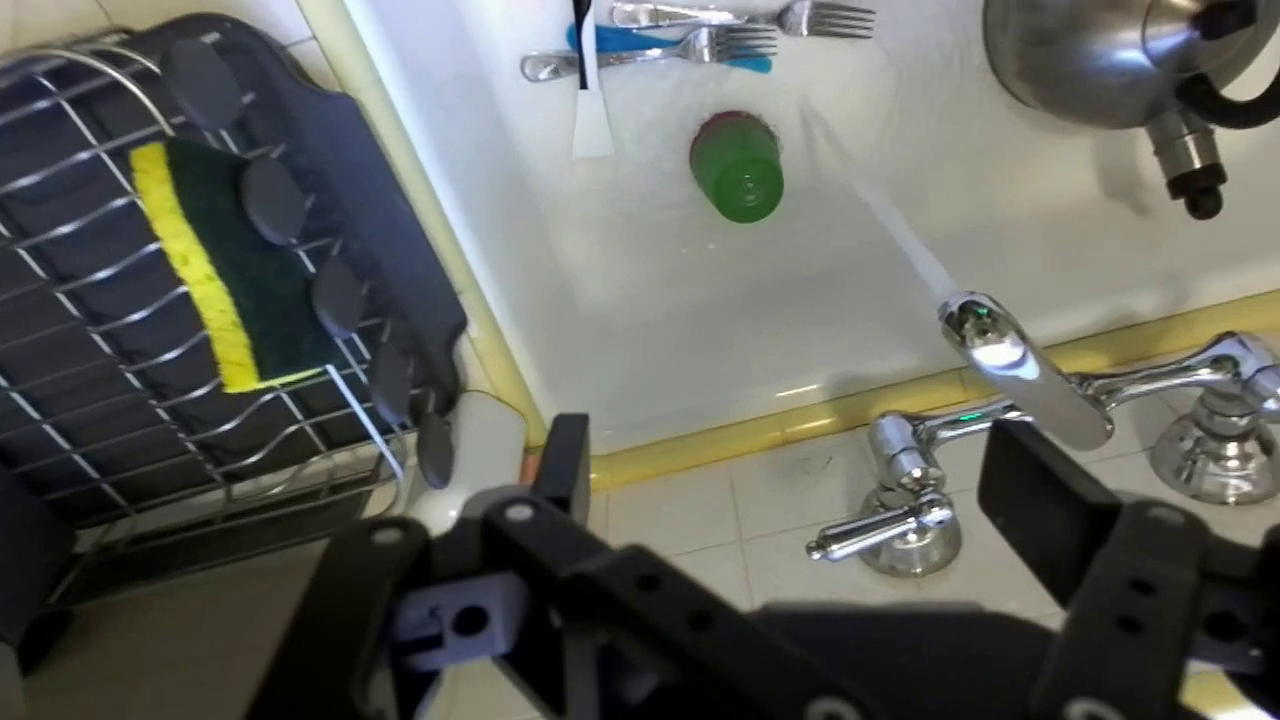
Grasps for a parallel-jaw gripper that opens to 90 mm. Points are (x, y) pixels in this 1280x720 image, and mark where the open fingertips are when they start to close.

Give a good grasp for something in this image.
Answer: [[691, 194], [790, 154]]

